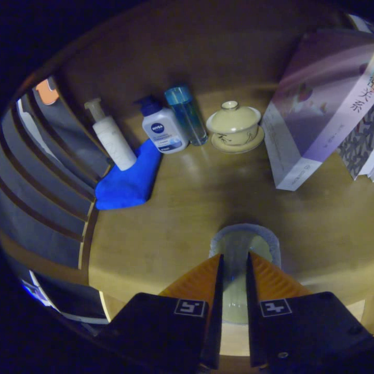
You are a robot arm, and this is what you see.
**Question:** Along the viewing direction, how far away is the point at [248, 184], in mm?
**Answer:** The point at [248, 184] sits about 215 mm away.

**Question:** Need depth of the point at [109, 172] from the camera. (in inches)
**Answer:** Estimated at 13.5 in.

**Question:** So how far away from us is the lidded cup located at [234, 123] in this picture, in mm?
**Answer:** The depth is 208 mm.

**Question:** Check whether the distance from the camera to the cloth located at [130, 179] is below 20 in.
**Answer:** yep

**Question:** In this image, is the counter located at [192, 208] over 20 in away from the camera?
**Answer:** nope

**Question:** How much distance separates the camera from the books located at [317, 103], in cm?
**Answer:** Roughly 10.1 cm from the viewpoint.

